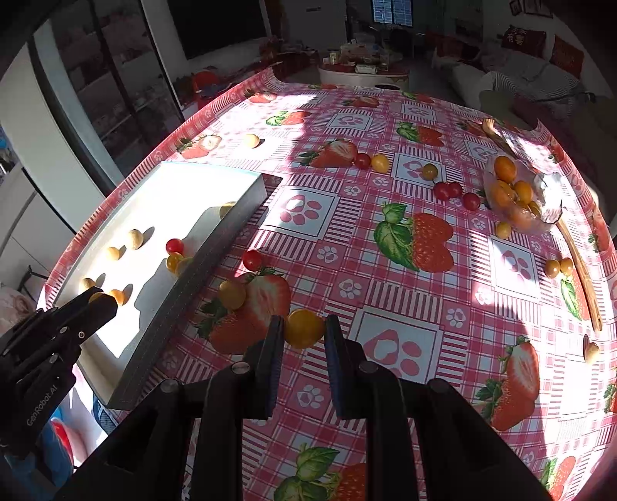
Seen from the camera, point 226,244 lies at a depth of 230 millimeters.
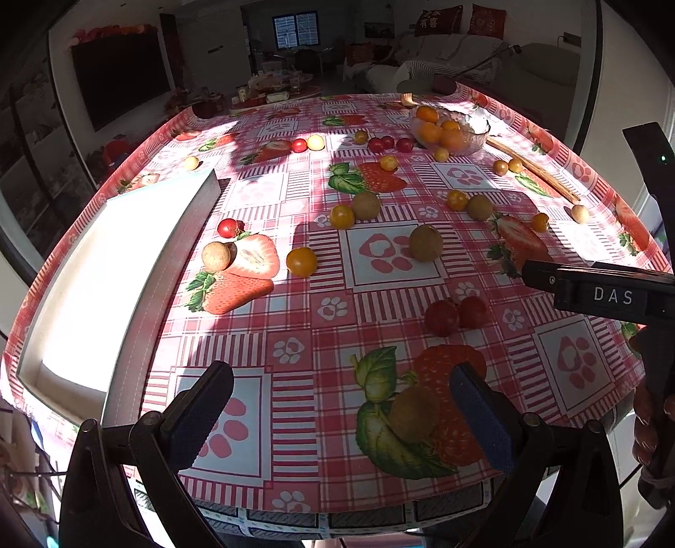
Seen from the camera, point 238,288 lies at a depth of 187 millimeters.
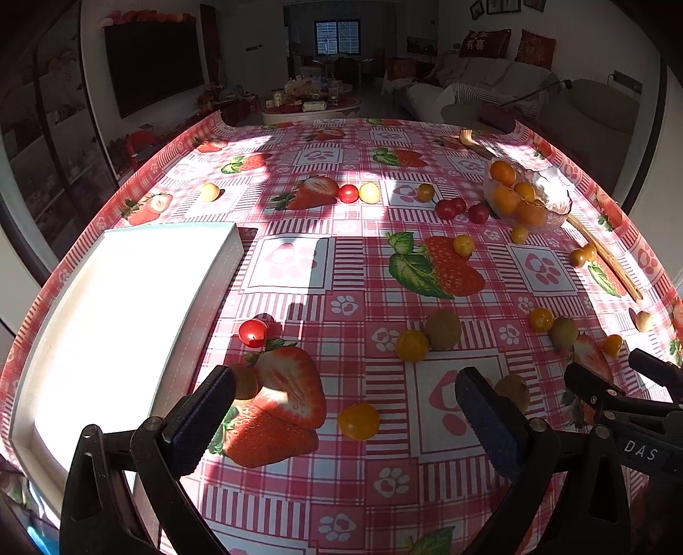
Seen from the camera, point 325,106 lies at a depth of 1426 millimeters.
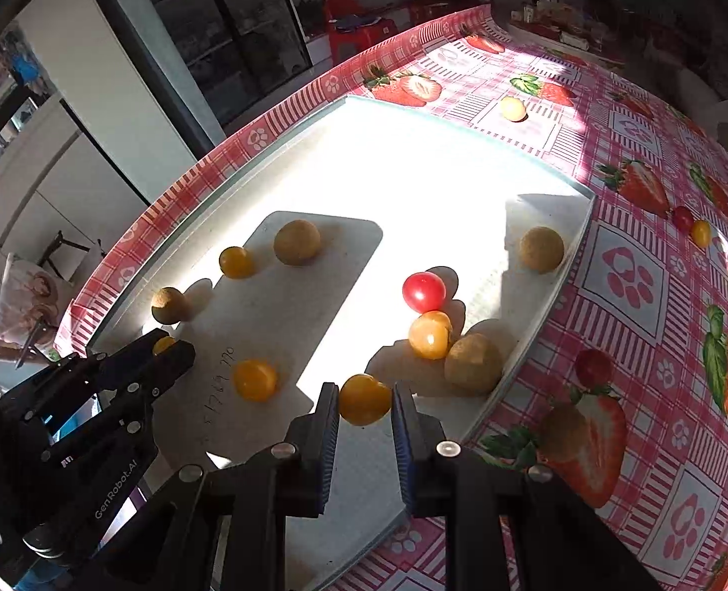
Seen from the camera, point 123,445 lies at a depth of 84 millimeters.
